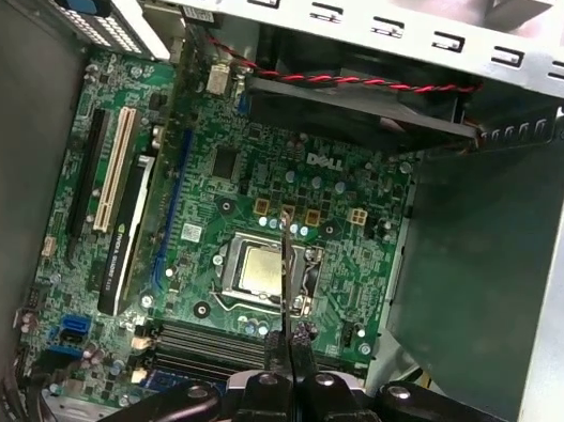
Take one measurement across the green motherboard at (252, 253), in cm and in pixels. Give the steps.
True size ≈ 24.3 cm
Opposite edges: (53, 201), (385, 289)
Size in the image = √((385 − 53)² + (289 − 201)²) = 343 px
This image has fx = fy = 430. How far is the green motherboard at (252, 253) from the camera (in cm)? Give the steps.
Distance = focal length × true size ÷ size in the image = 430 × 24.3 ÷ 343 = 30.5 cm
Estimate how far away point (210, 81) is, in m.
0.278
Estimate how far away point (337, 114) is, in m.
0.183
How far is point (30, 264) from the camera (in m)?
0.289
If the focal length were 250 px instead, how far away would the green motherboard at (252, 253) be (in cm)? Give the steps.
Distance = focal length × true size ÷ size in the image = 250 × 24.3 ÷ 343 = 17.7 cm
